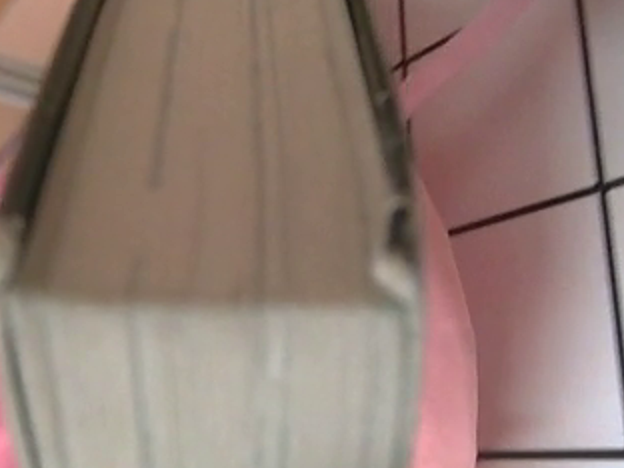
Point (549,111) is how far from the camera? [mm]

It's roughly 353 millimeters from the lens.

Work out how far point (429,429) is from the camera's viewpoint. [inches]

That's 11.0 inches.

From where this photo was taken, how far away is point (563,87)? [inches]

About 13.7 inches from the camera.

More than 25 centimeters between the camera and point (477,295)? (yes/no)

Yes

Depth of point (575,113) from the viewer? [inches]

Approximately 13.5 inches.

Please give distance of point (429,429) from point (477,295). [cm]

Close to 9.7 centimeters.

